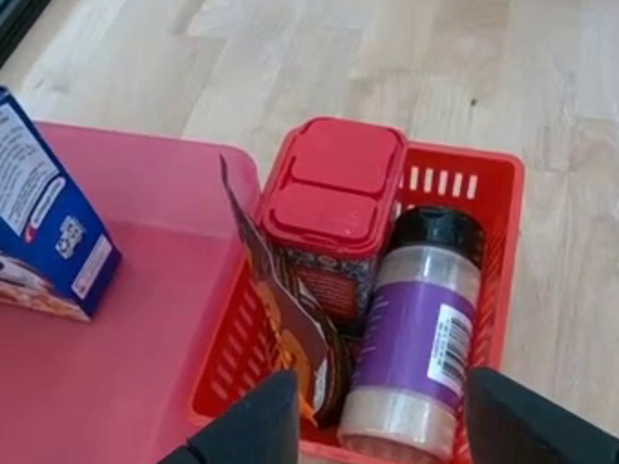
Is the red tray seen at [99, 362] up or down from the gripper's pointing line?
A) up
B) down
B)
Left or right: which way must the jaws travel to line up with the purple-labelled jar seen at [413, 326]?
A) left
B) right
B)
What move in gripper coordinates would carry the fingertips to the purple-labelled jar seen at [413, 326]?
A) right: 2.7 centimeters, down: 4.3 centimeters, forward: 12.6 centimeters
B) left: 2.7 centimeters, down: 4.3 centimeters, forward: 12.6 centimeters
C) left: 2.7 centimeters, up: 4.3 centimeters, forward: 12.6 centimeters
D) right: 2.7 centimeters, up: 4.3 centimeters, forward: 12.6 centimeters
A)
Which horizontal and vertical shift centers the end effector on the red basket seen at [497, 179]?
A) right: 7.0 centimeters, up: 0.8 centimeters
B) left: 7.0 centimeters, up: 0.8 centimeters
A)
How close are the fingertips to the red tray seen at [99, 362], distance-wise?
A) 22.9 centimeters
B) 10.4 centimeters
A)
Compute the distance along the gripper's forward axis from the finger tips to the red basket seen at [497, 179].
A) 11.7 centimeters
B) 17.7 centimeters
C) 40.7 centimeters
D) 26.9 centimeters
B)
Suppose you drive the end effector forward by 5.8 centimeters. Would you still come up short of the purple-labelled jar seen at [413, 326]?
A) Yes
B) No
A)
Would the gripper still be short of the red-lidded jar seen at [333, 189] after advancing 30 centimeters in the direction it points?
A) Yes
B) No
B)
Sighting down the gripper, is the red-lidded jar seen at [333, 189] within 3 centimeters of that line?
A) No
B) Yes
B)
